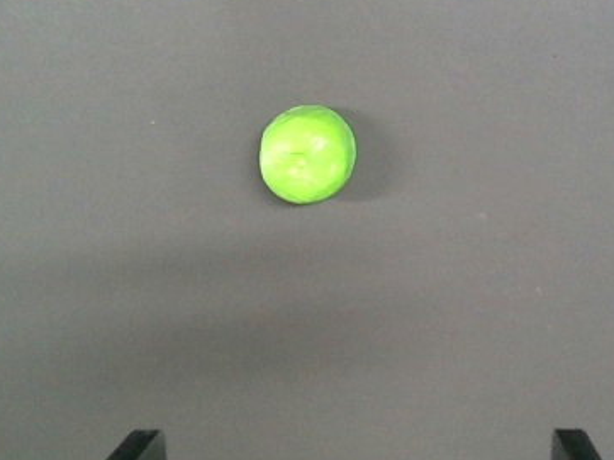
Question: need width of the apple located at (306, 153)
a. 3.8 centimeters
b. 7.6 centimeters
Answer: b

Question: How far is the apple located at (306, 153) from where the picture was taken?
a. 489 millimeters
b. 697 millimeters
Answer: a

